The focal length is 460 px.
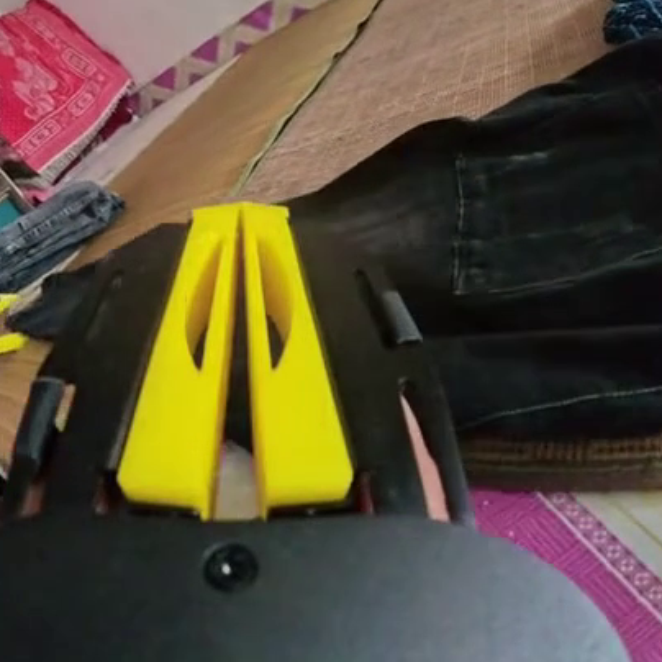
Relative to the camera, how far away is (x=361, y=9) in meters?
1.287

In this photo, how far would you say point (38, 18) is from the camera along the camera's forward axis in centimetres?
215.6

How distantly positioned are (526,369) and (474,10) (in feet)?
2.653

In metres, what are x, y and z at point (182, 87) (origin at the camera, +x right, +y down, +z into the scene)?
(-0.914, -1.511, 2.530)

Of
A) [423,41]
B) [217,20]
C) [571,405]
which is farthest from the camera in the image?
[217,20]

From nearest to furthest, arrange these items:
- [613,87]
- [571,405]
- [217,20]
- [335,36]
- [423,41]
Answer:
[571,405] → [613,87] → [423,41] → [335,36] → [217,20]

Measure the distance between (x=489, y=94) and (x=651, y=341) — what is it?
39.4cm

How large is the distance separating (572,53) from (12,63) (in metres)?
3.054

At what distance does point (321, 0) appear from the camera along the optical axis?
1862 mm

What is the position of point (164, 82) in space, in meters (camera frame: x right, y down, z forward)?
(-1.048, -1.569, 2.540)

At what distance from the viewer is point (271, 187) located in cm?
64.8

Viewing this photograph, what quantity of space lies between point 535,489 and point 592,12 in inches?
23.60

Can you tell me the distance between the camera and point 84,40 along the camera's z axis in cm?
235.8

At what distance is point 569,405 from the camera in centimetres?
25.0

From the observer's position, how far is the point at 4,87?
2.048 metres

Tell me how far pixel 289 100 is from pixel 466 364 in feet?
2.829

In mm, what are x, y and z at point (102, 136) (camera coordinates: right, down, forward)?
(-1468, -1216, 2556)

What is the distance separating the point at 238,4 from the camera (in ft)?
6.520

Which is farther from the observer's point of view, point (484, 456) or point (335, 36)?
point (335, 36)

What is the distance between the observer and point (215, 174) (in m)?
0.848

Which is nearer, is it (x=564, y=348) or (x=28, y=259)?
(x=564, y=348)

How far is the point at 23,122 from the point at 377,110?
2.548 m
